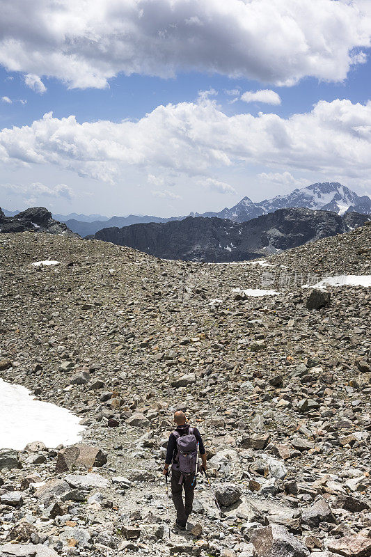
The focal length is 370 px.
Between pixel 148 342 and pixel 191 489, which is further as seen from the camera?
pixel 148 342

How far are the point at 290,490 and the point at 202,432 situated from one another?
4.58 metres

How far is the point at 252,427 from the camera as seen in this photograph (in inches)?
518

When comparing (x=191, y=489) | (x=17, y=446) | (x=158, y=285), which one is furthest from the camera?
(x=158, y=285)

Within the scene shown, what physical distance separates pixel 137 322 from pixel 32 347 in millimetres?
6634

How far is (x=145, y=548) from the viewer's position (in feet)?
22.9

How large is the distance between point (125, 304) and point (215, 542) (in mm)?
19976

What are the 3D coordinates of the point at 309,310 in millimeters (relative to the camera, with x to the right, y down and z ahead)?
(7355, 1921, 22031)

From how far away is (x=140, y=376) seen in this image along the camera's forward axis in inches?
728

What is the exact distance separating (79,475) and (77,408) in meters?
6.93

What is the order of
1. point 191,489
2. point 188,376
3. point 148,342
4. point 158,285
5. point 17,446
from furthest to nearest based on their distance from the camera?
point 158,285 → point 148,342 → point 188,376 → point 17,446 → point 191,489

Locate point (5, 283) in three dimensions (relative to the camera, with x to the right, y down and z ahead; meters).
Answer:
(-14.90, 0.43, 30.80)

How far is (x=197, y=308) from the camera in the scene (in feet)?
81.3

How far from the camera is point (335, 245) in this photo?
113ft

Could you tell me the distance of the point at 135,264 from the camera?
3462 centimetres

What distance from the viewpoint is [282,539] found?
21.6ft

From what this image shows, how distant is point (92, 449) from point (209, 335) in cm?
1053

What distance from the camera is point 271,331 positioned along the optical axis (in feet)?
65.5

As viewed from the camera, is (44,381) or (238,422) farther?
(44,381)

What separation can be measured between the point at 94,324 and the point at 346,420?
16.8 m

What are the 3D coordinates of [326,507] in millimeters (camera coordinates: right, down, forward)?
(3009, 4908, 7941)

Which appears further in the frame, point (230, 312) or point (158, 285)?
point (158, 285)

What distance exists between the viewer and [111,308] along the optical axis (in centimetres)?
2614
